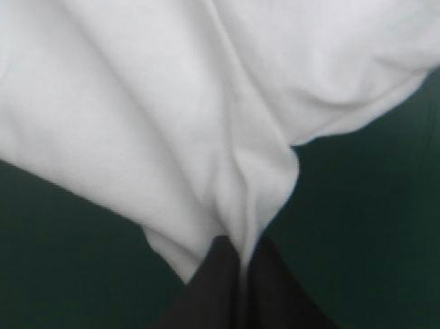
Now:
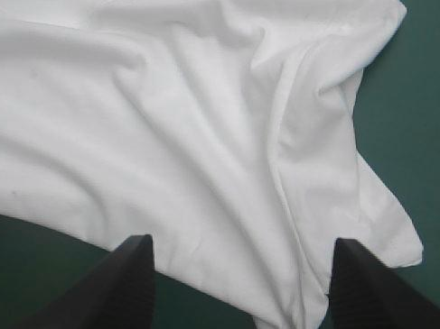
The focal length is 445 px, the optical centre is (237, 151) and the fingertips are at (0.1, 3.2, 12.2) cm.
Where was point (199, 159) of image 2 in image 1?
out of view
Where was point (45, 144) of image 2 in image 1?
out of view
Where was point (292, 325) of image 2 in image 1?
[218, 227]
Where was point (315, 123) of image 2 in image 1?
out of view
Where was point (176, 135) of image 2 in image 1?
out of view
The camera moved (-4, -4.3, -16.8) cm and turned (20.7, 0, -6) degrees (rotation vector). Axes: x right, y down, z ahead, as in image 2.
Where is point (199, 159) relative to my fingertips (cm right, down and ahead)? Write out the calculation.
Match in image 1: out of view, so can't triangulate
Estimated depth ≈ 31.8 cm
Right of the camera = (x − centre x) × depth / focal length = (199 − 237) × 31.8 / 445 = -2.7 cm
Down from the camera = (y − centre y) × depth / focal length = (159 − 151) × 31.8 / 445 = 0.6 cm
Offset = (right, down, depth) − fingertips = (-2.7, 0.6, 31.8) − (0.1, 3.2, 12.2) = (-2.8, -2.6, 19.6) cm
Would the fingertips close on that exact spot? no
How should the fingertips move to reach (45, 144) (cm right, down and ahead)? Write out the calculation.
Match in image 1: out of view, so can't triangulate
Estimated depth ≈ 34.4 cm
Right of the camera = (x − centre x) × depth / focal length = (45 − 237) × 34.4 / 445 = -14.8 cm
Down from the camera = (y − centre y) × depth / focal length = (144 − 151) × 34.4 / 445 = -0.5 cm
Offset = (right, down, depth) − fingertips = (-14.8, -0.5, 34.4) − (0.1, 3.2, 12.2) = (-14.9, -3.7, 22.2) cm
Would the fingertips close on that exact spot? no
